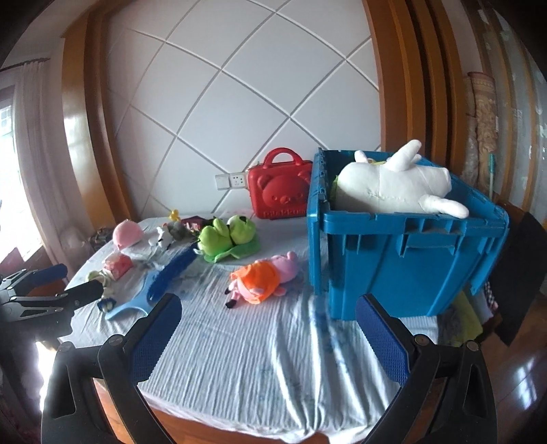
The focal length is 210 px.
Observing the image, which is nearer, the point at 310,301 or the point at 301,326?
the point at 301,326

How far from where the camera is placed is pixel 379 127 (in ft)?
2.74

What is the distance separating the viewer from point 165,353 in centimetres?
40.9

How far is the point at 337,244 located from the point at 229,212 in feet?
2.62

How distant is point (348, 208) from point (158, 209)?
1214mm

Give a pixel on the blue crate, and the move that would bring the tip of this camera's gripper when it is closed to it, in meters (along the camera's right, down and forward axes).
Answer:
(393, 256), offset (0.213, 0.003, 0.186)

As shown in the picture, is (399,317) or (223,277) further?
(223,277)

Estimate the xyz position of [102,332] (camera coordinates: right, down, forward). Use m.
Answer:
(-0.515, 0.307, 0.445)

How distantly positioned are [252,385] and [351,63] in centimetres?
123.8

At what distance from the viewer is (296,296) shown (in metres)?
0.54

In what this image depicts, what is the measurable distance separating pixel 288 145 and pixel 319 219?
2.539 feet

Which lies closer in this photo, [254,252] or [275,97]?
[254,252]

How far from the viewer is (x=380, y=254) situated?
318 millimetres

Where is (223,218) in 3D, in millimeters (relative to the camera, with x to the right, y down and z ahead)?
(-224, -76, 1005)

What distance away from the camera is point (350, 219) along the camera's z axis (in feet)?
0.93

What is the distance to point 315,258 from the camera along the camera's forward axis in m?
0.34

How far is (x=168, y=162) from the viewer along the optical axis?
1048 millimetres

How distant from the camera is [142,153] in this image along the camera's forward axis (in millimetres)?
1025
